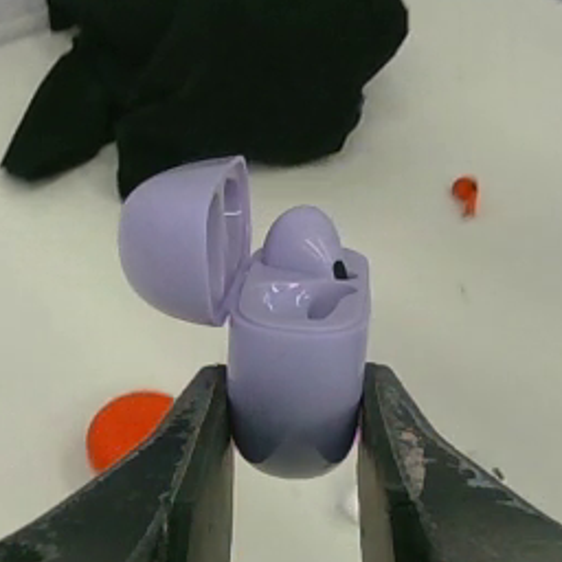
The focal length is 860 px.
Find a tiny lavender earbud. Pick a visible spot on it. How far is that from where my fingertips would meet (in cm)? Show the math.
Where the fingertips would meet: pixel (296, 383), depth ≈ 14.9 cm
Tiny lavender earbud: pixel (293, 301), depth ≈ 12.4 cm
Ahead = object depth - fingertip depth = 12.4 - 14.9 = -2.5 cm
Right of the fingertips ≈ 0.0 cm
Down from the fingertips ≈ -1.5 cm
Total distance = √(ahead² + right² + down²) = √((-2.5)² + 0.0² + (-1.5)²) = 2.9 cm
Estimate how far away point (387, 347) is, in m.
0.443
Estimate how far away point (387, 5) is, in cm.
52.8
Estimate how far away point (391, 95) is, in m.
0.626
